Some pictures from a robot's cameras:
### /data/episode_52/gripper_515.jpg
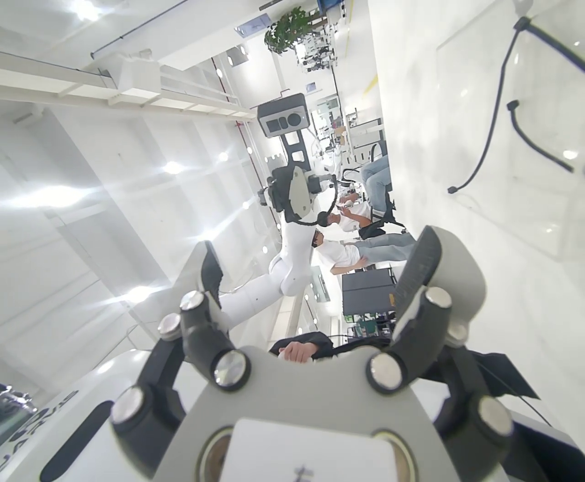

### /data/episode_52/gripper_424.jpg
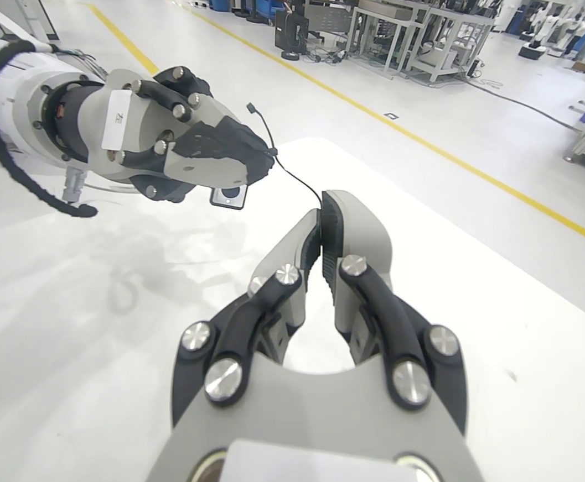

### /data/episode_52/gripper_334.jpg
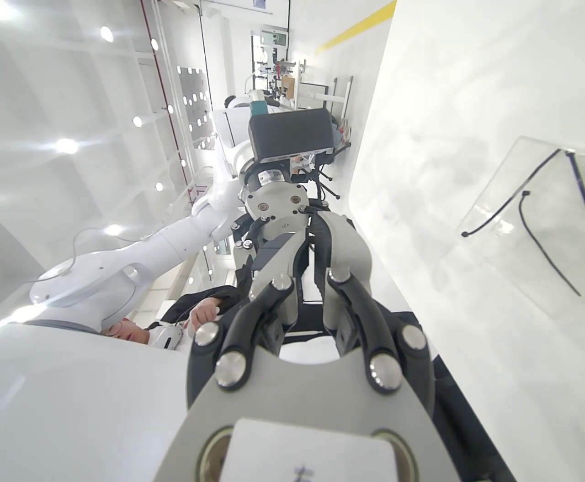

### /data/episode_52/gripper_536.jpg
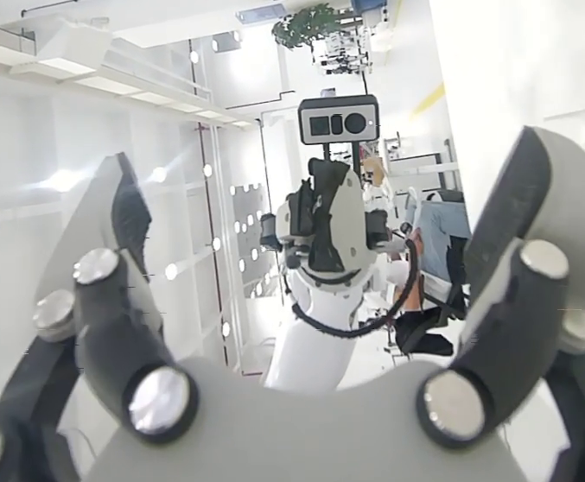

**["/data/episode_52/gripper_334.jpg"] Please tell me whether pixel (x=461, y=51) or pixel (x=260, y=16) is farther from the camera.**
Pixel (x=260, y=16).

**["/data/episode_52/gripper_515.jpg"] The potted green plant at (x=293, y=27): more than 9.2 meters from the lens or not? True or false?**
False.

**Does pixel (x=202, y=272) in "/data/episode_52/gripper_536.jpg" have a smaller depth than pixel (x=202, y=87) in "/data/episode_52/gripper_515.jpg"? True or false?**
False.

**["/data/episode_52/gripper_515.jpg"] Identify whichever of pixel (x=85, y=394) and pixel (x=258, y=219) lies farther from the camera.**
Pixel (x=258, y=219).

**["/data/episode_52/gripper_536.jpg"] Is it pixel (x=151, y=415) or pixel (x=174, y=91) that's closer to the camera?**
Pixel (x=151, y=415).

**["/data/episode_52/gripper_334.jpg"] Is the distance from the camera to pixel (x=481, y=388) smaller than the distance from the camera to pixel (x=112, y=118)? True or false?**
True.

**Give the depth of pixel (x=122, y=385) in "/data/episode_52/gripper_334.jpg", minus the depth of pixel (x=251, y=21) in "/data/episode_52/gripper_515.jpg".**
-3.99 meters.

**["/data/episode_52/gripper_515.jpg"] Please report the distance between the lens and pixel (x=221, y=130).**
~6.14 meters.

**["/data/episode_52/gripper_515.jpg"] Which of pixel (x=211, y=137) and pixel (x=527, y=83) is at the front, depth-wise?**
Pixel (x=527, y=83).

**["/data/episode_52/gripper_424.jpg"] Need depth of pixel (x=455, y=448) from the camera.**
~0.05 meters.

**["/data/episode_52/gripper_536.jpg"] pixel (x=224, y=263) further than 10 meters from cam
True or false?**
False.

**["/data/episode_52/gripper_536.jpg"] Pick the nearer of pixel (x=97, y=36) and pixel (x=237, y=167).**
Pixel (x=97, y=36).

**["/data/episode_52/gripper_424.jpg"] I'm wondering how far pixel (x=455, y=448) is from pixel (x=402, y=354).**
~0.02 meters.

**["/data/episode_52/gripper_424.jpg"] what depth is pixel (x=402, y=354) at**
~0.06 meters.

